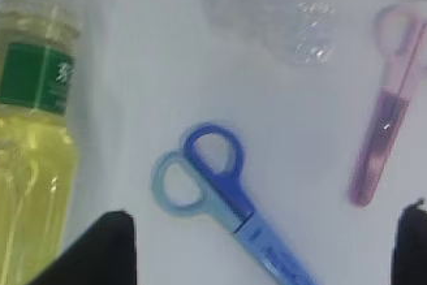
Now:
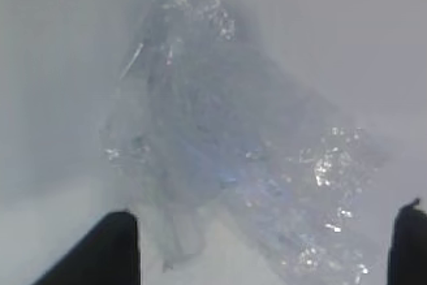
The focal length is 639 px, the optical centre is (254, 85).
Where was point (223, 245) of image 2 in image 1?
[265, 59]
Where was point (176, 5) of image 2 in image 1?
out of view
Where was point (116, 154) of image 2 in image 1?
[215, 13]
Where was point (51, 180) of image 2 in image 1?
[187, 23]
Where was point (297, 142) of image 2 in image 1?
[297, 12]
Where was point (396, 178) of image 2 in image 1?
[345, 32]
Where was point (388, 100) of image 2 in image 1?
out of view
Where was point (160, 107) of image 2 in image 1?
out of view
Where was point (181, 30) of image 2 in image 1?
out of view
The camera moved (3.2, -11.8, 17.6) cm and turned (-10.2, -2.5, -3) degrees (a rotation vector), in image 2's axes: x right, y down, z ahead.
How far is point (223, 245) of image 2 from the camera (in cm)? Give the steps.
Same point in image 1: (265, 59)
Lens distortion: small
Without the rotation = (265, 59) rotated by (10.2, 2.5, 3) degrees = (298, -56)
Shift in y = -56 − 245 = -301 px
Pixels from centre = -56 − 85 = -141 px
Depth = (focal length × move down − pixels from centre × move ahead) / shift = (639 × (-11.8) − (-141) × 17.6) / (-301) = (-7540.2 − (-2481.6)) / (-301) = -5058.6 / (-301) = 16.8 cm
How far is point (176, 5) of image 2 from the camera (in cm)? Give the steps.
Same point in image 1: out of view, so can't triangulate
Depth by eye ≈ 16.2 cm
